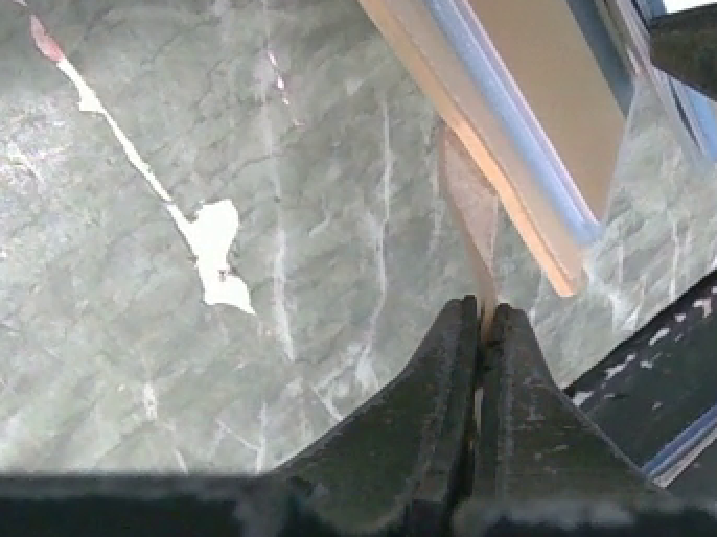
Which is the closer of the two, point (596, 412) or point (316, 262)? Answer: point (316, 262)
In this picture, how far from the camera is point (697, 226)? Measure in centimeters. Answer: 30.0
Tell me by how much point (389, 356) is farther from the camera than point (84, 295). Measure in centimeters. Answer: 4.8
